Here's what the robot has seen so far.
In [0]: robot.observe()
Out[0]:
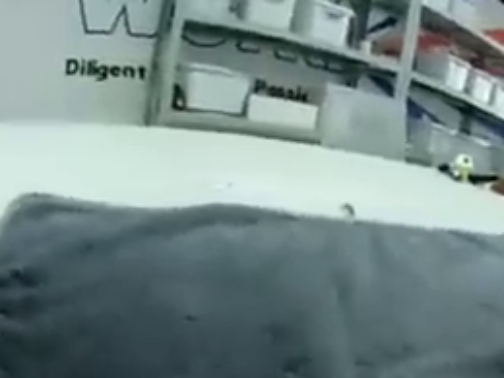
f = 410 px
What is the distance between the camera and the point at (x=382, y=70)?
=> 9.9 ft
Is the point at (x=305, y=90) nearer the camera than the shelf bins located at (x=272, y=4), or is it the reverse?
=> the shelf bins located at (x=272, y=4)
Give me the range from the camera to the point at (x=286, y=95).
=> 10.0 ft
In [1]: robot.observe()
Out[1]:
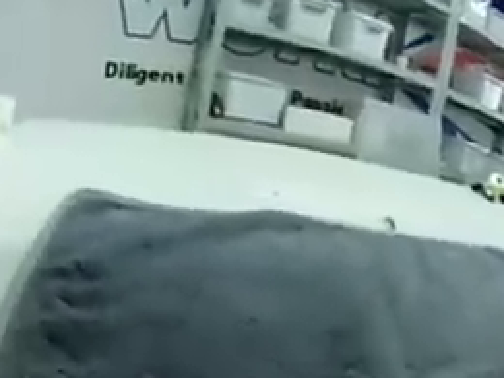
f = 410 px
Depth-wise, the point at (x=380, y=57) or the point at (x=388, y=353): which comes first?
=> the point at (x=388, y=353)
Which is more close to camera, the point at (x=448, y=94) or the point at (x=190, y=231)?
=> the point at (x=190, y=231)
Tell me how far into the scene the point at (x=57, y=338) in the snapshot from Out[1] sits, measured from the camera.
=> 0.5 ft
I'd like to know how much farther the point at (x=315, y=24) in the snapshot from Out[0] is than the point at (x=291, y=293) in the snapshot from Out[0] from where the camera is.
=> 6.7 ft
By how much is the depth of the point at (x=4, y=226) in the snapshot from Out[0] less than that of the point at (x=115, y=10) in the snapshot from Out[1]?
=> 7.1 ft
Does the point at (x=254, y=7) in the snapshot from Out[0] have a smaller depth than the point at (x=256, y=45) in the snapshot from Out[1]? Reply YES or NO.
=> YES
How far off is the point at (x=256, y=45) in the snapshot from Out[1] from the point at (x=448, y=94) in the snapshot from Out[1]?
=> 4.5 ft
